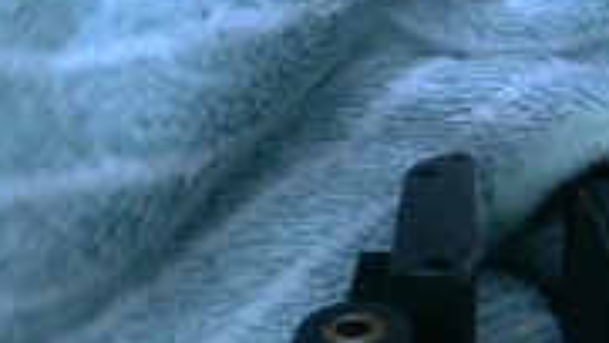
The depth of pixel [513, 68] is 3.9 in.
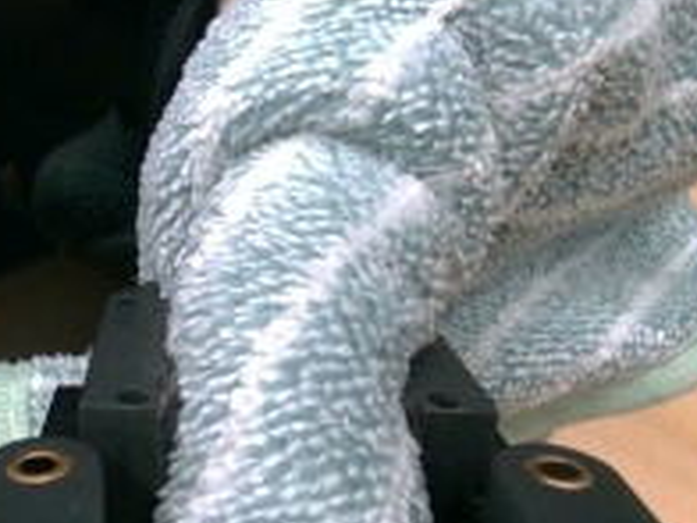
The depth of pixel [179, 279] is 3.4 in.
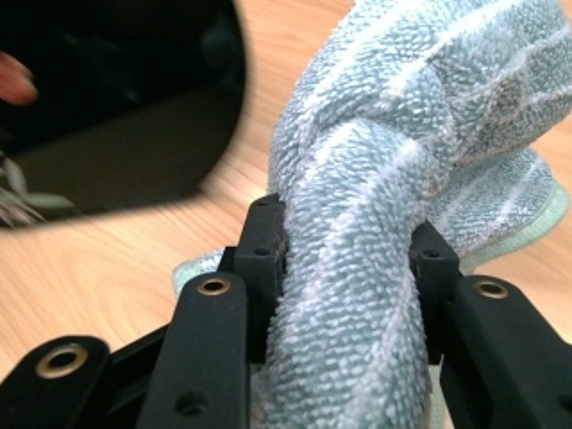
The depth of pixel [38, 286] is 7.5 in.
